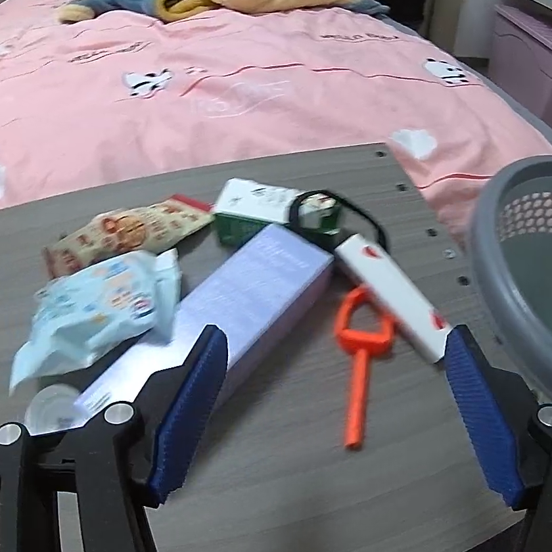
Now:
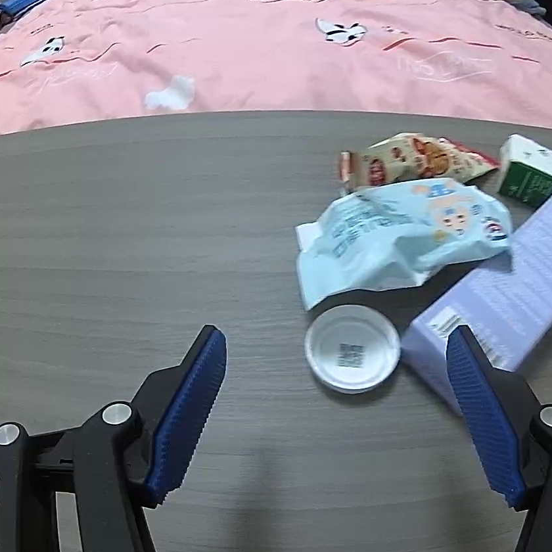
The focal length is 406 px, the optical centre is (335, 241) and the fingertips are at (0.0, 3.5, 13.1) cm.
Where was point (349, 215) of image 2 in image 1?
[41, 309]
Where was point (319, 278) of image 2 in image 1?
[19, 369]
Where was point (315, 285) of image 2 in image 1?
[16, 375]
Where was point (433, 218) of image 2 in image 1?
[104, 300]
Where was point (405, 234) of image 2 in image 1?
[65, 324]
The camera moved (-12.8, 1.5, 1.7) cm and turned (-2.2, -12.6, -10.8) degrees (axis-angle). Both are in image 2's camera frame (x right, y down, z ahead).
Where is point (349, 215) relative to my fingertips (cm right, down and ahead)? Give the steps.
Same point in image 1: (41, 309)
Lens distortion: too large to triangulate
Depth ≈ 19.0 cm
Right of the camera = (x - centre x) · depth / focal length = (349 - 335) · 19.0 / 406 = 0.7 cm
Down from the camera = (y - centre y) · depth / focal length = (215 - 241) · 19.0 / 406 = -1.2 cm
Offset = (right, down, depth) - fingertips = (0.7, -1.2, 19.0) - (0.0, 3.5, 13.1) = (0.7, -4.7, 5.9) cm
Is that point where the fingertips would close? no
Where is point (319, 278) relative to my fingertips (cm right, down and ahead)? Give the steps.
Same point in image 1: (19, 369)
Lens distortion: too large to triangulate
Depth ≈ 17.2 cm
Right of the camera = (x - centre x) · depth / focal length = (319 - 335) · 17.2 / 406 = -0.7 cm
Down from the camera = (y - centre y) · depth / focal length = (278 - 241) · 17.2 / 406 = 1.6 cm
Offset = (right, down, depth) - fingertips = (-0.7, 1.6, 17.2) - (0.0, 3.5, 13.1) = (-0.7, -1.9, 4.1) cm
Is that point where the fingertips would close? no
